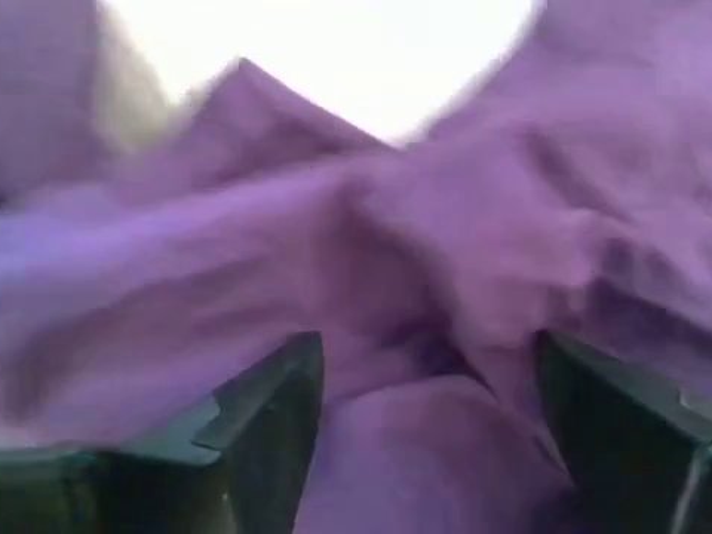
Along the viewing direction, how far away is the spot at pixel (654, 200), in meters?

~0.112 metres.

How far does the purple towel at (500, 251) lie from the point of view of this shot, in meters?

~0.109 metres.

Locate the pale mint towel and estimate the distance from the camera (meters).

Not in frame.

